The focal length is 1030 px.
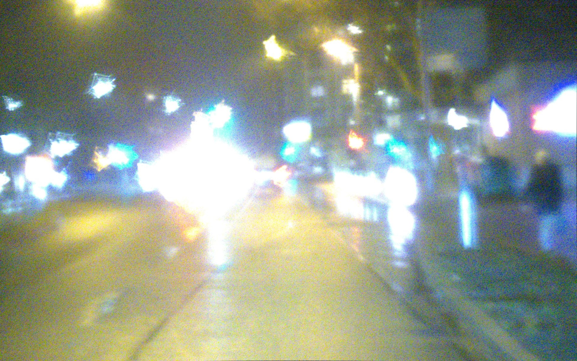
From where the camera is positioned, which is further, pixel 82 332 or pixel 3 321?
pixel 3 321

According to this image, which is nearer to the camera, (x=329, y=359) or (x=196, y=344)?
(x=329, y=359)

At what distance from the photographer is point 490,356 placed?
26.4 ft

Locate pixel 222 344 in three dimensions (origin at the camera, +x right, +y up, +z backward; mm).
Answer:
(-537, -1403, -8667)

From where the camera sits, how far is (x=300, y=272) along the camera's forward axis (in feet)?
46.0

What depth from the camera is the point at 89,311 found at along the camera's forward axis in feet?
33.7

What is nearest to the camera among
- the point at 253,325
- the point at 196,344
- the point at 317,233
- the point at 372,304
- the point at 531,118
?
the point at 196,344

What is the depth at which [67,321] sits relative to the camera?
32.6 ft

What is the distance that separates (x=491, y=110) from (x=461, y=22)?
2596cm

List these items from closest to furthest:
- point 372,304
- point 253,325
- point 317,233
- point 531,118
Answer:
point 253,325
point 372,304
point 317,233
point 531,118

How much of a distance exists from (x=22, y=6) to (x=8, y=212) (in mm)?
34740

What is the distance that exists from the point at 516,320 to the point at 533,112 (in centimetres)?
2488

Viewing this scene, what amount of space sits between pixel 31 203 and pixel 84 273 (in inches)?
509

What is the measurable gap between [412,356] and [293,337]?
124cm

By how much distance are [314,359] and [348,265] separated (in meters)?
7.18

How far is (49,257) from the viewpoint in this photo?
1681 cm

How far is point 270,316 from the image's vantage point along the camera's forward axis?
1020cm

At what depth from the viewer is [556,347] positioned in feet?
25.4

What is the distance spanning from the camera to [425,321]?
9808 mm

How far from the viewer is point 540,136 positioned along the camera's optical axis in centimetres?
3303

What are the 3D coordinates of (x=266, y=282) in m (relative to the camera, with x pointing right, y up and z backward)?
(-0.26, -1.33, -13.02)

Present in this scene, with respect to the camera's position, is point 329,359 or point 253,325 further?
point 253,325

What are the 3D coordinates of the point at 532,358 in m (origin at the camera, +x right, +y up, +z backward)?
(1.83, -1.34, -7.66)
